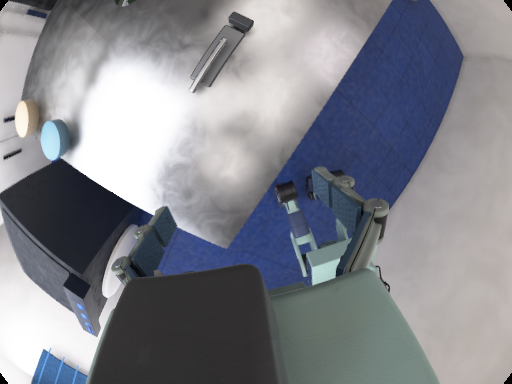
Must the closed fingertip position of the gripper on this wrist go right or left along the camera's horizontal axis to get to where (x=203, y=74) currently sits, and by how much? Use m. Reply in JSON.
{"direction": "left", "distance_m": 0.085}

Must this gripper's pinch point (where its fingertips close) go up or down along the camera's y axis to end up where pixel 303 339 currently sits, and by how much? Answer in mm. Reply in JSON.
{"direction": "down", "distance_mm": 27}

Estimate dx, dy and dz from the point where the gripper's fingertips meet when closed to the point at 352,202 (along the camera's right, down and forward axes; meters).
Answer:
(0.073, 0.000, -0.067)

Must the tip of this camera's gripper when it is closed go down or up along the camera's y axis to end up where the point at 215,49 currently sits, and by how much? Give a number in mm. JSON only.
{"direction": "up", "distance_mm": 275}

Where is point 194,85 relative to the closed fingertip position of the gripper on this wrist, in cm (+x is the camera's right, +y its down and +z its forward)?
(-10.2, -20.9, 13.5)

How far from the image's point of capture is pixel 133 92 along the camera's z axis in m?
0.320

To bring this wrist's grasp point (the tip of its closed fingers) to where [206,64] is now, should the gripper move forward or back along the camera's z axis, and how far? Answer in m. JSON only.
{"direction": "forward", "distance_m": 0.120}

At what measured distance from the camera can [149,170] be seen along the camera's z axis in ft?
1.321

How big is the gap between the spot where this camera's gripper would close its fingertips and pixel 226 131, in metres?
0.258

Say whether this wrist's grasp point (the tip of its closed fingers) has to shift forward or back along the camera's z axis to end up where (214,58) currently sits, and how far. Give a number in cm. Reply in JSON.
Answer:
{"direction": "forward", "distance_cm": 11.8}

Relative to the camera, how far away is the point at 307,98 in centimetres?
36.7

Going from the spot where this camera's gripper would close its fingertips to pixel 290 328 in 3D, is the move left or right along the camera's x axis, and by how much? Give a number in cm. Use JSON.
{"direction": "right", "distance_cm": 2.3}

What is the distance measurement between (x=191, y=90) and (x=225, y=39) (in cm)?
12.1

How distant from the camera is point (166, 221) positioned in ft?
0.520

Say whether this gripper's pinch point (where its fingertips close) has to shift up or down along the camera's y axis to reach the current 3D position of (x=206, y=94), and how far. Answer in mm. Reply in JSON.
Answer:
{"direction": "up", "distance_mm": 209}

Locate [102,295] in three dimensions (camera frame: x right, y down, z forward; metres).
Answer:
(-1.065, 0.718, 0.861)

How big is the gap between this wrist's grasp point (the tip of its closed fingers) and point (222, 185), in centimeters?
27.4

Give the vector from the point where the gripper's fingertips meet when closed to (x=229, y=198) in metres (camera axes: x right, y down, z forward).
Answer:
(-0.049, 0.009, 0.282)
